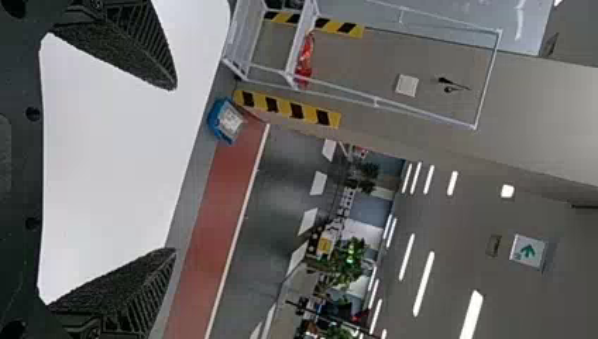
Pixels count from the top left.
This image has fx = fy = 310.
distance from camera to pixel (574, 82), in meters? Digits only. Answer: 1.77
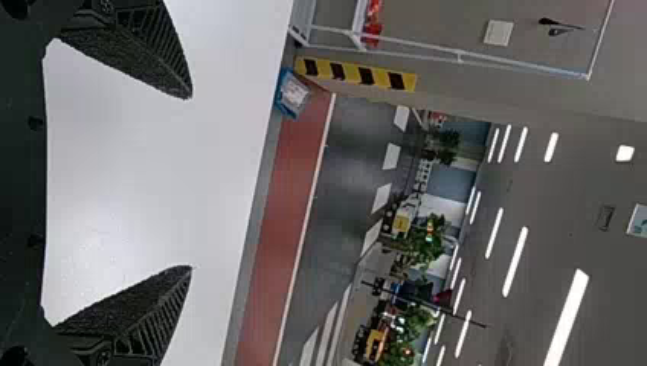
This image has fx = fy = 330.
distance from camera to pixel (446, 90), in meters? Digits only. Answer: 1.87
